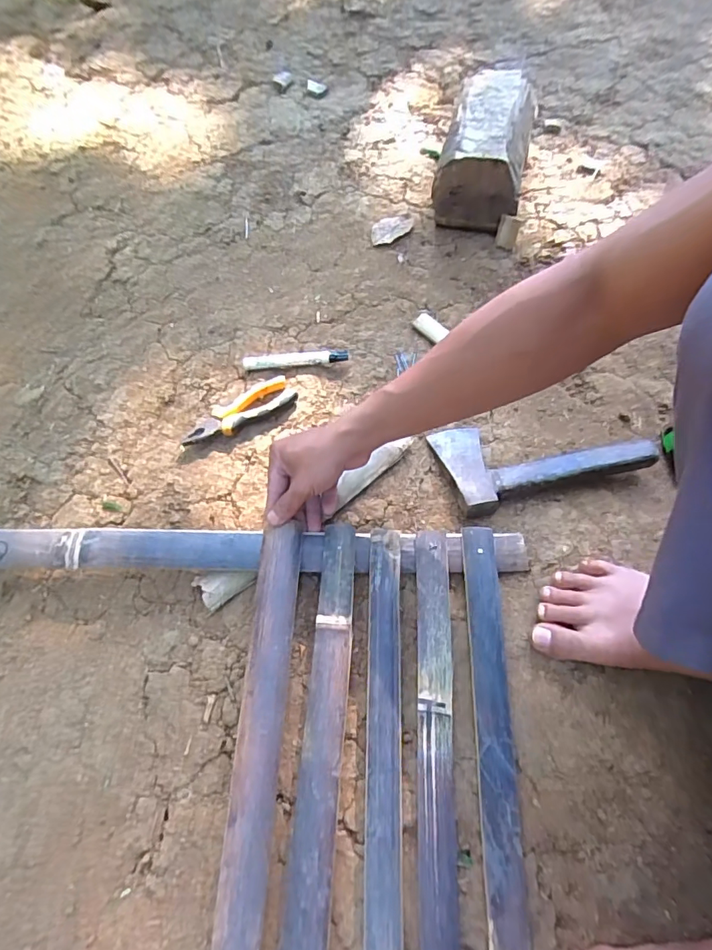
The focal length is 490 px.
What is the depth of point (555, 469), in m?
0.593
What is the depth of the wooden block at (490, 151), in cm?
82.3
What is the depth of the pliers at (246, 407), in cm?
63.6
